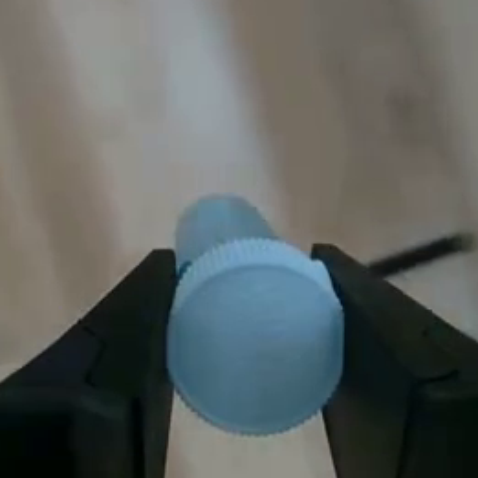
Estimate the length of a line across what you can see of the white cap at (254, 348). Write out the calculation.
Real size ≈ 2.7 cm
Endpoints: (254, 240), (254, 433)
Size in the image = 433 - 240 = 193 px
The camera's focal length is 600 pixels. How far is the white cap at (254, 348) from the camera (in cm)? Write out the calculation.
Distance from the camera = focal length × real size / size in the image = 600 × 2.7 / 193 = 8.4 cm
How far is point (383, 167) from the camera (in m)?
0.337
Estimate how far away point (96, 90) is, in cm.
31.7
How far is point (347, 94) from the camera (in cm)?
33.3
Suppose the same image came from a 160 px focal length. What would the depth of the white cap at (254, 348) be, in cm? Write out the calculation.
Distance from the camera = focal length × real size / size in the image = 160 × 2.7 / 193 = 2.2 cm
